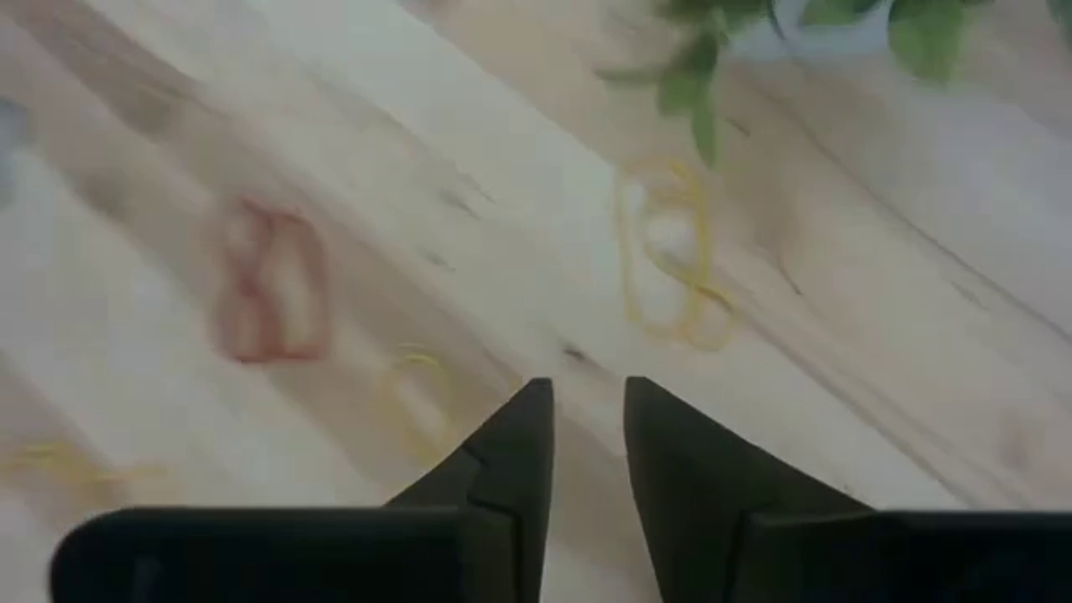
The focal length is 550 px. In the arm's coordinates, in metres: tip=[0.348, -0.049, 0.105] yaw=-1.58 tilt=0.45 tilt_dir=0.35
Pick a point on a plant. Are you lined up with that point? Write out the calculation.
Plant: at (925, 27)
Going straight down, the gripper lands at: (611, 365)
Error right in the picture ~ 0.072 m
Error up in the picture ~ 0.081 m
Picture right, in the arm's axes = (cos(yaw), sin(yaw)) = (cos(-1.58), sin(-1.58)) = (-0.009, -1.000)
Picture up, in the arm's axes = (-sin(yaw), cos(yaw)) = (1.000, -0.009)
Move = error right * picture right + error up * picture up = 0.072 * (-0.009, -1.000) + 0.081 * (1.000, -0.009) = (0.080, -0.073) m
Target = tip + move = (0.348, -0.049) + (0.080, -0.073) = (0.428, -0.122) m
Distance to move = sqrt(0.080**2 + (-0.073)**2) = 0.108 m
Lined up (within 0.02 m)? 0.108 >= 0.02, so no
